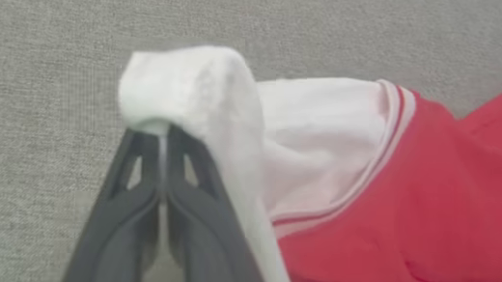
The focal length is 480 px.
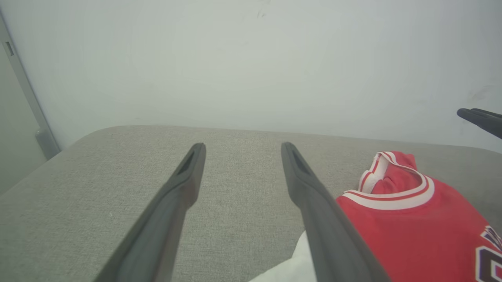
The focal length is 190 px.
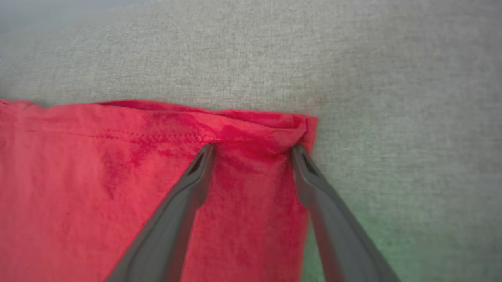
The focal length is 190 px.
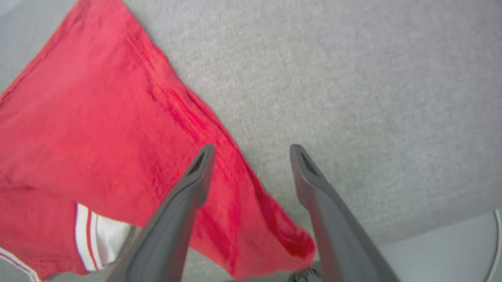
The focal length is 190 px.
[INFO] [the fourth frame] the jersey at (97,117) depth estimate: 16.4 cm
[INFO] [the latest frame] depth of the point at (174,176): 14.2 cm
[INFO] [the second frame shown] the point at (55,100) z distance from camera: 59.0 cm
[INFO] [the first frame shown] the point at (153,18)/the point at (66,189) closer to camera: the point at (66,189)
